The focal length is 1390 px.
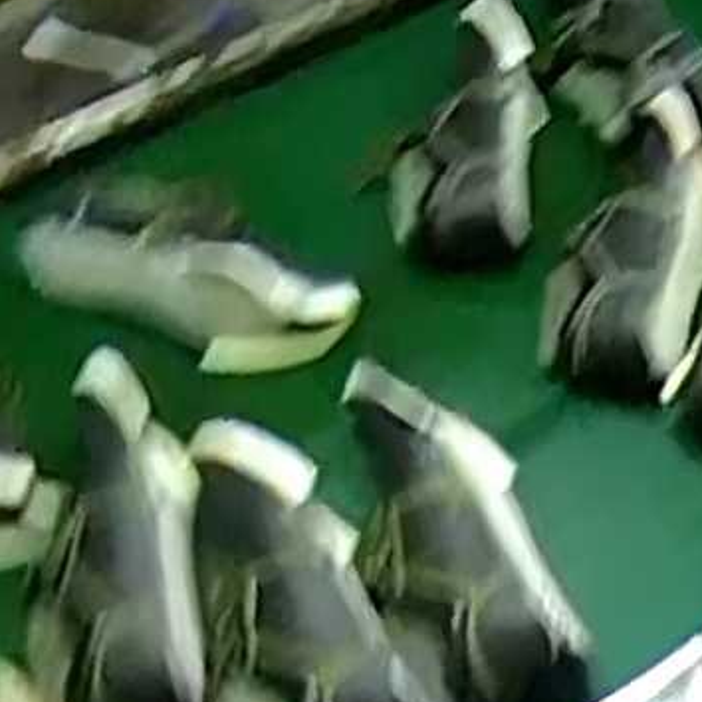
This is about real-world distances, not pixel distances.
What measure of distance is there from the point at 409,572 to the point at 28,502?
12.03 inches

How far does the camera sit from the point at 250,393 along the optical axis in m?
1.167

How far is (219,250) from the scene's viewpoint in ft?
3.698

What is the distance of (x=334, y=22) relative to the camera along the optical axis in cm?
139.7

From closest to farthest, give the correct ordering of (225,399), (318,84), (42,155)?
1. (225,399)
2. (42,155)
3. (318,84)

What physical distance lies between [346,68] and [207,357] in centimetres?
39.9

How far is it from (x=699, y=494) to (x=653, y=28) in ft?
1.757

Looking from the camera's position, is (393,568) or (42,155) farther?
(42,155)

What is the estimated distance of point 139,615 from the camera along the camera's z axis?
37.87 inches

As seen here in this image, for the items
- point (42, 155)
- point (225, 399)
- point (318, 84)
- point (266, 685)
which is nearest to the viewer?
point (266, 685)

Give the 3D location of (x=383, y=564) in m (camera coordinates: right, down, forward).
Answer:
(0.023, 0.148, 0.970)

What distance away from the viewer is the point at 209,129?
54.62 inches

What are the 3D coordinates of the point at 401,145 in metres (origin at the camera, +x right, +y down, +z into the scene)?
(0.046, -0.185, 1.252)

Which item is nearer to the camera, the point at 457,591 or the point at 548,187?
the point at 457,591

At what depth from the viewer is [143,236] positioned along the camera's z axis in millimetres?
1172

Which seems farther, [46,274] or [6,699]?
[46,274]

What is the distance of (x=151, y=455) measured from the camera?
1045 mm

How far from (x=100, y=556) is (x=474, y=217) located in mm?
444

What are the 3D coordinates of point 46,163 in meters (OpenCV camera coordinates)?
(-0.278, -0.173, 1.319)

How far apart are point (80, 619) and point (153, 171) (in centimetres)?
55.7

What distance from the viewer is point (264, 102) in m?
1.407

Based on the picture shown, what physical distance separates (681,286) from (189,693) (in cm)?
47.4

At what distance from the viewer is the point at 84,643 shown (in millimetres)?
953
